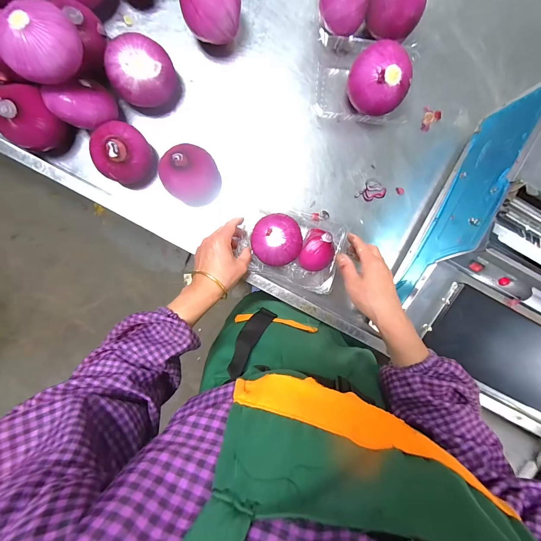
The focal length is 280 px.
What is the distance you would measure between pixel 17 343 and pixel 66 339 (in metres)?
0.232

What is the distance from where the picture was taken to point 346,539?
13.8 cm

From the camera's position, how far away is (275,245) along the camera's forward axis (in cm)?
44.9

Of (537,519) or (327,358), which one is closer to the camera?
(537,519)

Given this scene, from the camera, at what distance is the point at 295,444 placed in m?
0.177

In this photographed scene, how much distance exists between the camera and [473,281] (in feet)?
1.400

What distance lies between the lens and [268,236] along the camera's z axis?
1.480 feet

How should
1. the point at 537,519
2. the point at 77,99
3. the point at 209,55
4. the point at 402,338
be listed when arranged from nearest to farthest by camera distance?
the point at 537,519 < the point at 402,338 < the point at 77,99 < the point at 209,55

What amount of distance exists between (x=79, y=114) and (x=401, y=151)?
1.757ft

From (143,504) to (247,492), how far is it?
0.175ft

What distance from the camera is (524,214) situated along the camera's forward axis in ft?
1.193

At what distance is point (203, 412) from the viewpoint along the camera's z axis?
0.196 metres

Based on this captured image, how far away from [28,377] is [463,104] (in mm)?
1859

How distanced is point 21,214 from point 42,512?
1.510 m

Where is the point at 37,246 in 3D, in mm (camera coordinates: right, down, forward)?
(-1080, -109, 1282)

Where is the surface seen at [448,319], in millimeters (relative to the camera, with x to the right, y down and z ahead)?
(279, 78, 434)

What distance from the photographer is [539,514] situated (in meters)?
0.235

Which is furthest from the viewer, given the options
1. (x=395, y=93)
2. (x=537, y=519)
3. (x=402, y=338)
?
(x=395, y=93)

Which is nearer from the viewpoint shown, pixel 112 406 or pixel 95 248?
pixel 112 406

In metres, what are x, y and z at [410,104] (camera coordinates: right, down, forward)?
(0.252, -0.298, 0.498)

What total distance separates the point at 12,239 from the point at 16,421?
1379 mm

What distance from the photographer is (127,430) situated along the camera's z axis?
28.0 cm

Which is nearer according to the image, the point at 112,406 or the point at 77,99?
the point at 112,406
